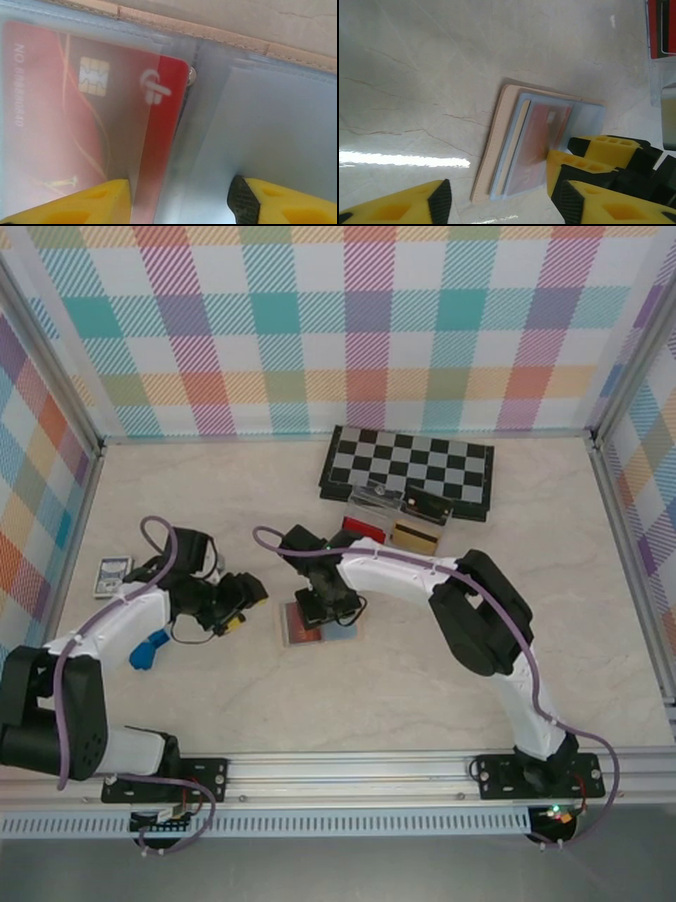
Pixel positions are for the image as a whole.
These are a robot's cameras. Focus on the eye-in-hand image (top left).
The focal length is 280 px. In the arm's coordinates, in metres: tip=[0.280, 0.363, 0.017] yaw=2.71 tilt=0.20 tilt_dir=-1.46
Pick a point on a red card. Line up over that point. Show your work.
Red card: pixel (166, 110)
Where the gripper would land: (184, 192)
Offset right in the image ~ -0.004 m
Offset up in the image ~ 0.031 m
Image right, in the arm's axes = (cos(yaw), sin(yaw)) = (cos(2.71), sin(2.71)) = (-0.908, 0.418)
Image up, in the arm's axes = (-sin(yaw), cos(yaw)) = (-0.418, -0.908)
Move = offset right * image right + offset up * image up = -0.004 * (-0.908, 0.418) + 0.031 * (-0.418, -0.908) = (-0.009, -0.030) m
New position = tip + move = (0.280, 0.363) + (-0.009, -0.030) = (0.271, 0.333) m
Distance to move = sqrt((-0.009)**2 + (-0.030)**2) = 0.031 m
Lined up already (within 0.02 m)? 0.031 >= 0.02, so no
